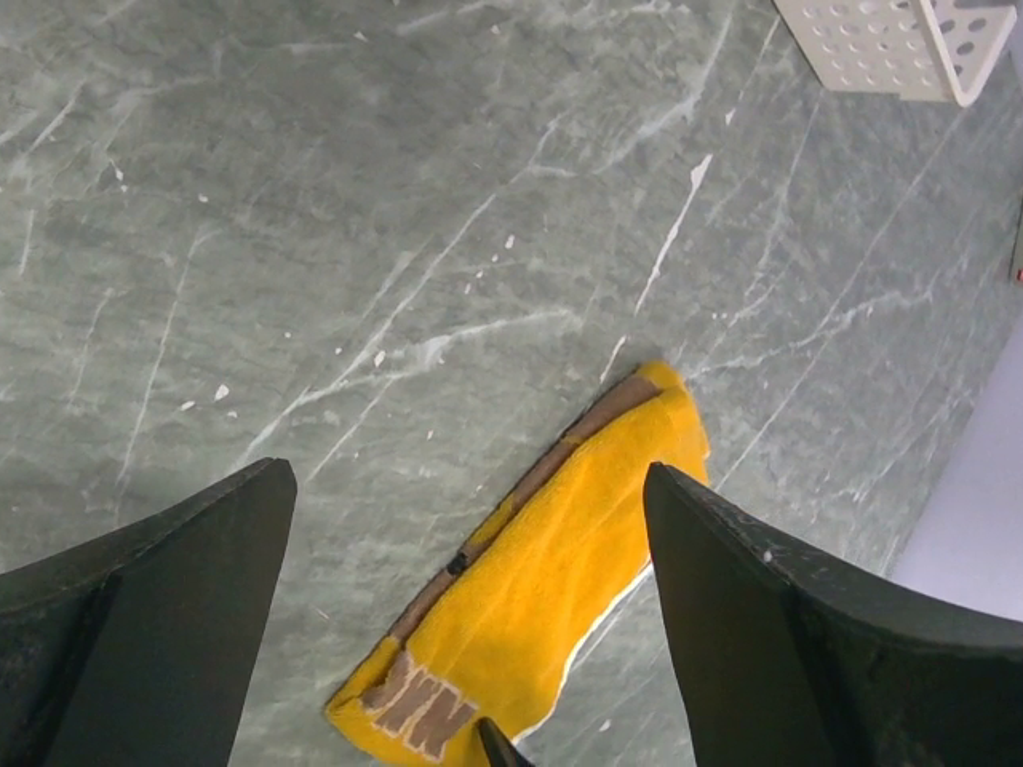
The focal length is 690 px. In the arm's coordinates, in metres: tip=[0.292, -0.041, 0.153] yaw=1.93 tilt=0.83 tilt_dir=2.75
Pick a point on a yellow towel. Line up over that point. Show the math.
Yellow towel: pixel (475, 651)
Going straight down, the gripper lands at: (246, 332)
Error right in the picture ≈ 0.094 m
Error up in the picture ≈ -0.181 m
Picture right, in the arm's axes = (cos(yaw), sin(yaw)) = (cos(1.93), sin(1.93)) = (-0.352, 0.936)
Picture up, in the arm's axes = (-sin(yaw), cos(yaw)) = (-0.936, -0.352)
Move = error right × picture right + error up × picture up = 0.094 × (-0.352, 0.936) + (-0.181) × (-0.936, -0.352) = (0.136, 0.152) m
Target = tip + move = (0.292, -0.041) + (0.136, 0.152) = (0.428, 0.111) m
Distance to move = √(0.136² + 0.152²) = 0.204 m
Already lined up (within 0.02 m)? 0.204 ≥ 0.02, so no
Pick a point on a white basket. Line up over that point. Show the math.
White basket: pixel (913, 48)
Going straight down, the gripper lands at: (246, 332)
Error right in the picture ≈ 0.331 m
Error up in the picture ≈ 0.121 m
Picture right, in the arm's axes = (cos(yaw), sin(yaw)) = (cos(1.93), sin(1.93)) = (-0.352, 0.936)
Picture up, in the arm's axes = (-sin(yaw), cos(yaw)) = (-0.936, -0.352)
Move = error right × picture right + error up × picture up = 0.331 × (-0.352, 0.936) + 0.121 × (-0.936, -0.352) = (-0.230, 0.267) m
Target = tip + move = (0.292, -0.041) + (-0.230, 0.267) = (0.062, 0.226) m
Distance to move = √((-0.230)² + 0.267²) = 0.352 m
Already lined up (within 0.02 m)? 0.352 ≥ 0.02, so no
